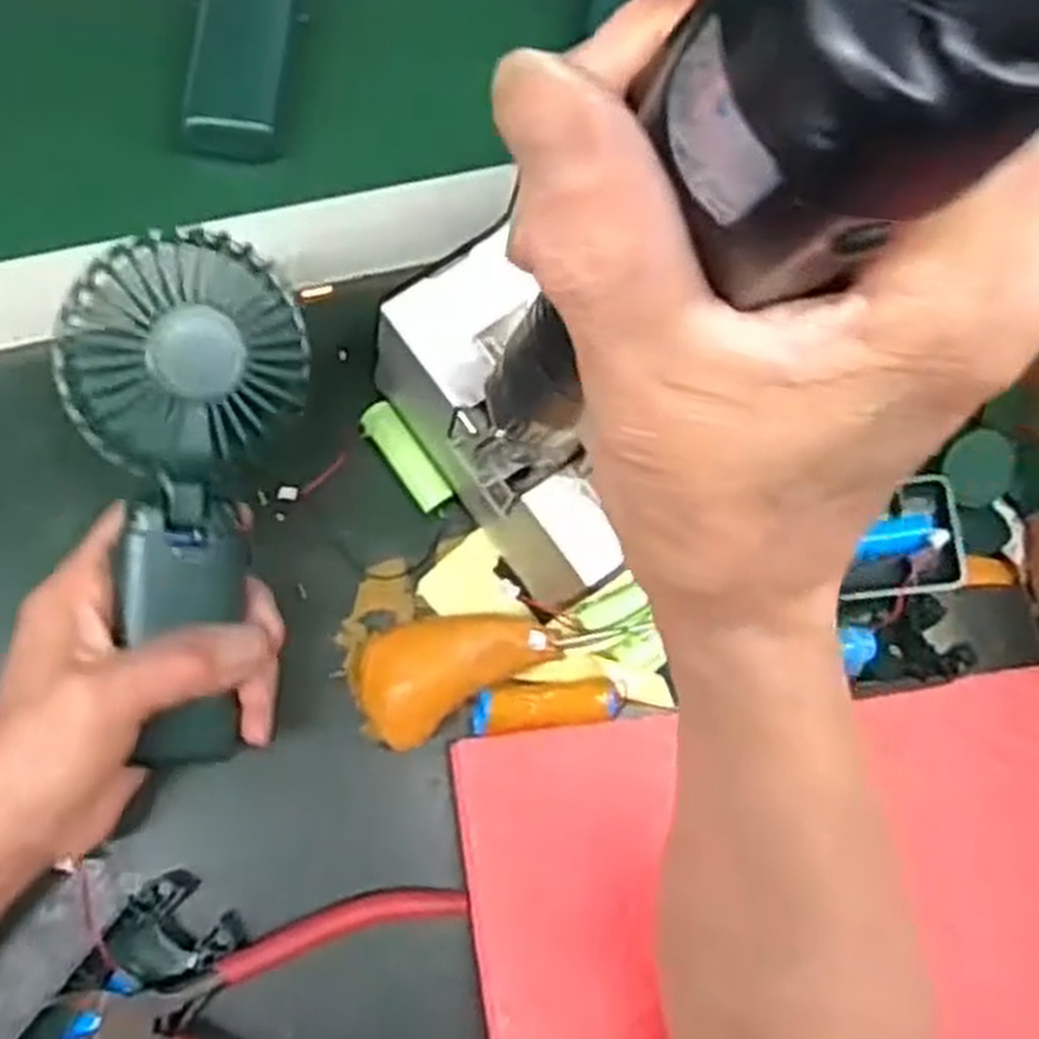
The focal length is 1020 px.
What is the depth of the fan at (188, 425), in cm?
35.2
